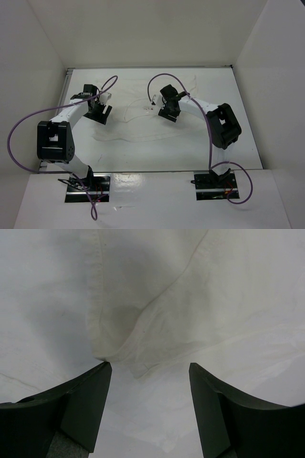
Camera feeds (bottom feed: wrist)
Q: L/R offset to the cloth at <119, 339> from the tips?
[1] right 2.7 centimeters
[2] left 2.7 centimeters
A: 2
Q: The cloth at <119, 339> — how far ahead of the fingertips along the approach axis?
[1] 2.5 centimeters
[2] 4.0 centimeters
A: 1
